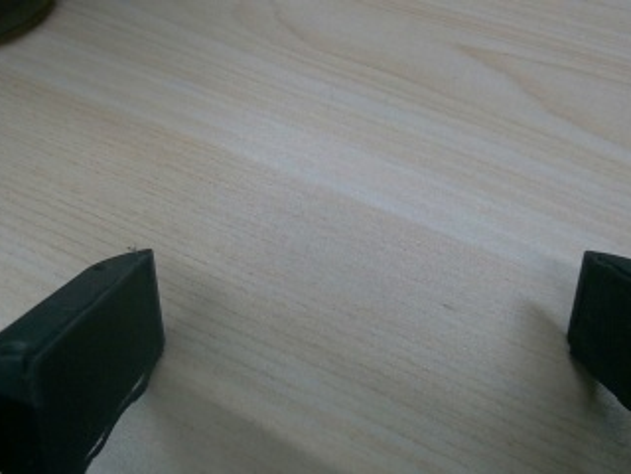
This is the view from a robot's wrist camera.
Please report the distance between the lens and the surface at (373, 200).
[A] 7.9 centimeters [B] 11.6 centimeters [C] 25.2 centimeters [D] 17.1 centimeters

B

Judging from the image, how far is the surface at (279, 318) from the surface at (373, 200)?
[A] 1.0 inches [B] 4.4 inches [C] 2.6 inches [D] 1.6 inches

D

